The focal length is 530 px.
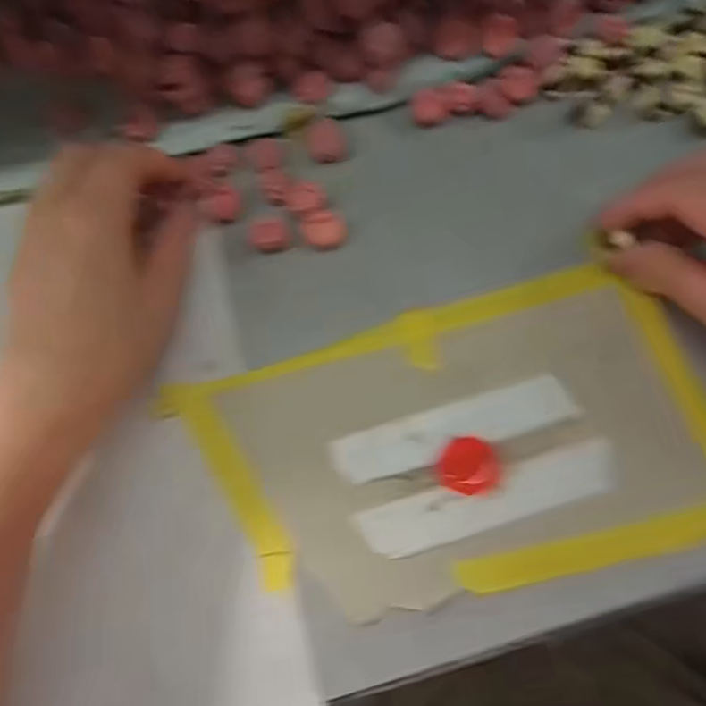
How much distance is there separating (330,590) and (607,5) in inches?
13.40

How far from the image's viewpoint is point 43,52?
30.0 cm

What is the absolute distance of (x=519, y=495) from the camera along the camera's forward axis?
242 millimetres

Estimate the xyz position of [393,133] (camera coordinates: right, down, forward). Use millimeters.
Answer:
(24, -127, 309)

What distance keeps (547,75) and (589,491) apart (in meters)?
0.229

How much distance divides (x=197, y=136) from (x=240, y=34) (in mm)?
56

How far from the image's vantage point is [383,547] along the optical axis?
0.236m

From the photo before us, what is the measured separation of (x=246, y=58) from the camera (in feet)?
0.910

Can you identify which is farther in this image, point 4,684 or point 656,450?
point 656,450

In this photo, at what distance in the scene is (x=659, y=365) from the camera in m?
0.263

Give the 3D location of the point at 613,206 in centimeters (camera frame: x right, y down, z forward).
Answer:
(12.9, -7.3, 26.4)

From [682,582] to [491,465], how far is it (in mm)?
97

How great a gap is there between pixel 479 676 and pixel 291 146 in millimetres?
325

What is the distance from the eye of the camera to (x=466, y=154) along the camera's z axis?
0.305 m

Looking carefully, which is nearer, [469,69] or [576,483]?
[576,483]

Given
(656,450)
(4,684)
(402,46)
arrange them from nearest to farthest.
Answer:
1. (4,684)
2. (656,450)
3. (402,46)

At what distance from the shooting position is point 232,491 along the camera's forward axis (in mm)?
247

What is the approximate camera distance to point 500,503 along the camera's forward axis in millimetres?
241

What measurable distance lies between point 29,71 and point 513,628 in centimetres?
38.5

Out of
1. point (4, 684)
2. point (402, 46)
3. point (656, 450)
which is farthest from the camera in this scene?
point (402, 46)

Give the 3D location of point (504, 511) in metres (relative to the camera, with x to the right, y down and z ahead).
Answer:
(0.068, 0.072, 0.240)

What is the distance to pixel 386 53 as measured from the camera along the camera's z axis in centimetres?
28.4
